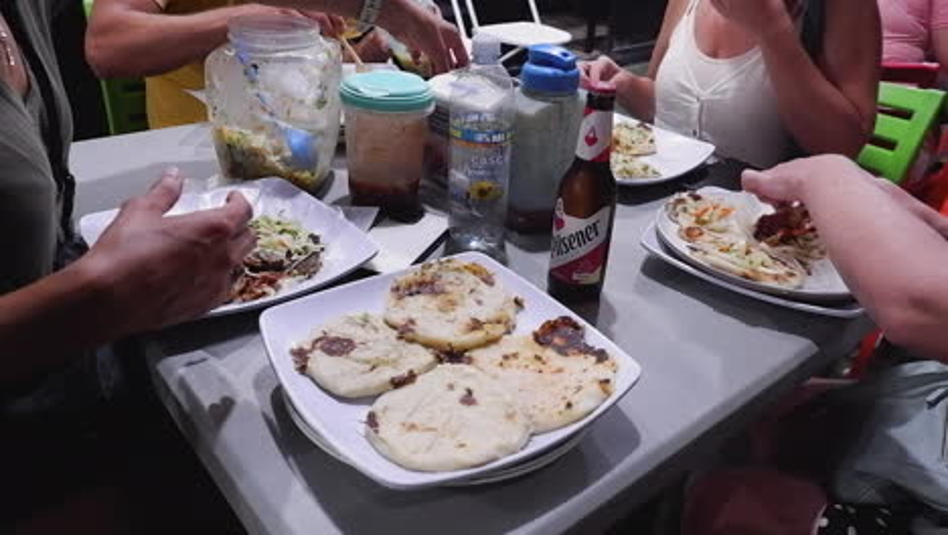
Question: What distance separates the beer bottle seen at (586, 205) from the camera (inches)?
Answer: The depth is 35in.

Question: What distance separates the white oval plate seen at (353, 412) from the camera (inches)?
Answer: The depth is 30in.

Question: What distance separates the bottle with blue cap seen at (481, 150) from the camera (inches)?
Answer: The depth is 37in.

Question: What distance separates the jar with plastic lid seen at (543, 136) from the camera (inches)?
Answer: The depth is 39in.

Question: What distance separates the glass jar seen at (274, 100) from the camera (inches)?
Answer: The depth is 42in.

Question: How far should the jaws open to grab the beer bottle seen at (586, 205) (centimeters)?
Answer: Around 5cm, I'd say.

